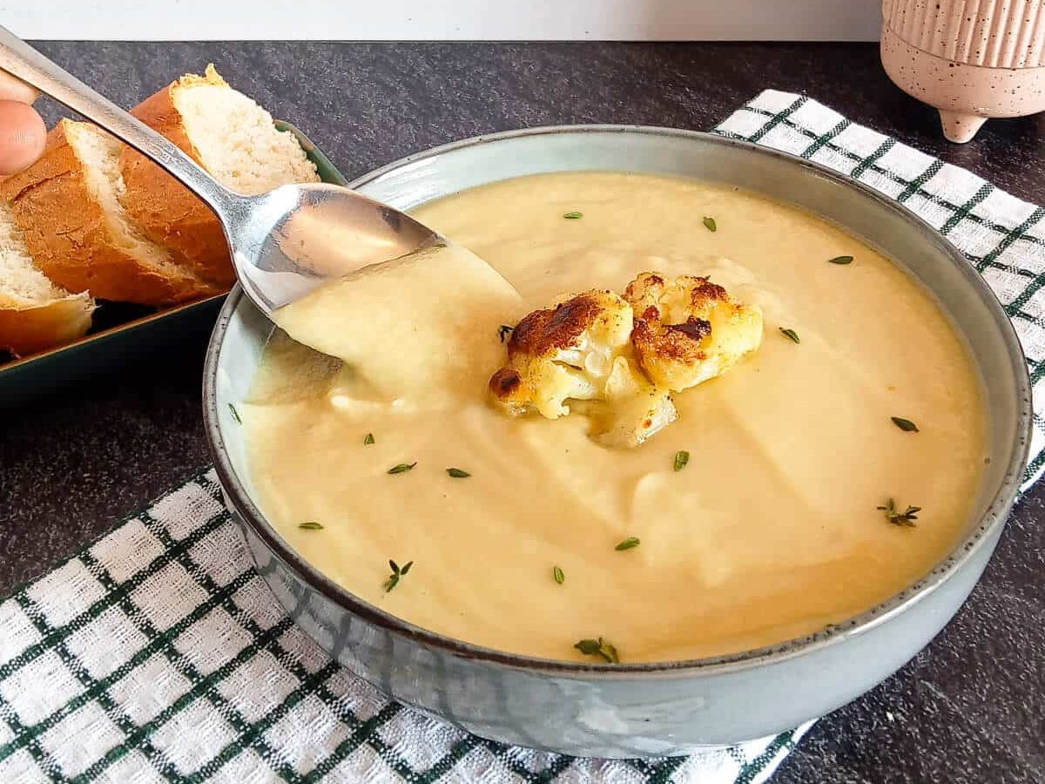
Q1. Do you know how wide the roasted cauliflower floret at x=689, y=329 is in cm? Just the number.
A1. 3

